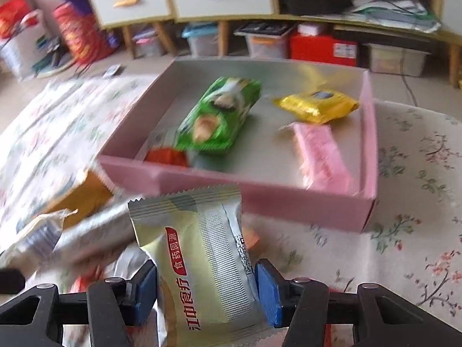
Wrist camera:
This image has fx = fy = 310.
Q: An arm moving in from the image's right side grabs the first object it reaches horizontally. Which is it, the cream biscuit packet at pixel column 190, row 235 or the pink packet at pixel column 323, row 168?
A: The pink packet.
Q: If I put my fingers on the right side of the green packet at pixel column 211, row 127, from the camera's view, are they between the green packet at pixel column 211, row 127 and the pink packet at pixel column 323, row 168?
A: Yes.
